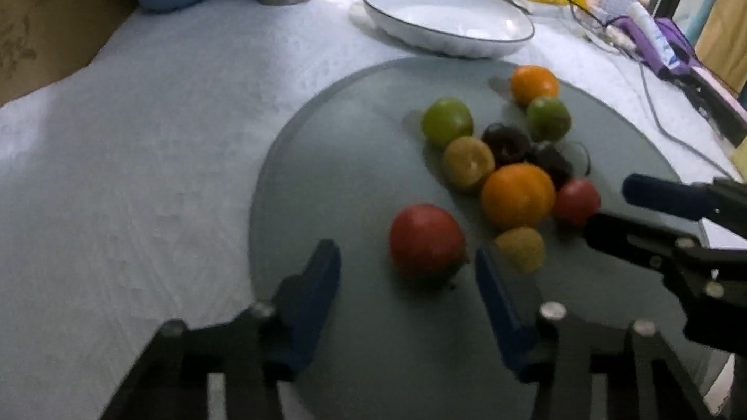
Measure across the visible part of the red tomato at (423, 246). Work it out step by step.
Real span ≈ 2.9 cm
Edges: (389, 246), (466, 246)
Apparent span = 466 - 389 = 77 px
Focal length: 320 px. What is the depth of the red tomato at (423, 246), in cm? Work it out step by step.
Distance from the camera = focal length · real span / apparent span = 320 · 2.9 / 77 = 12.1 cm
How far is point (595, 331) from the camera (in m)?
0.066
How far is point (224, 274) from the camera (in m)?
0.115
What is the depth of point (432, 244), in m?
0.112
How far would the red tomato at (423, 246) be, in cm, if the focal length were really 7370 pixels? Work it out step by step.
Distance from the camera = focal length · real span / apparent span = 7370 · 2.9 / 77 = 277.6 cm
